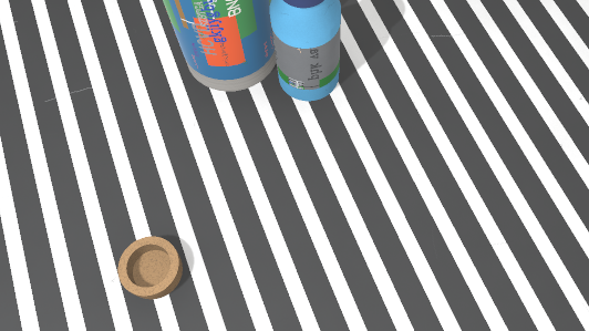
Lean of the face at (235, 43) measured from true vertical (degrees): 0
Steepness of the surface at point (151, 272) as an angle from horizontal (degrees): 0
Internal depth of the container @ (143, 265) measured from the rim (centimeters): 1
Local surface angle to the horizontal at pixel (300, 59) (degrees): 90
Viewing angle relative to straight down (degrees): 24
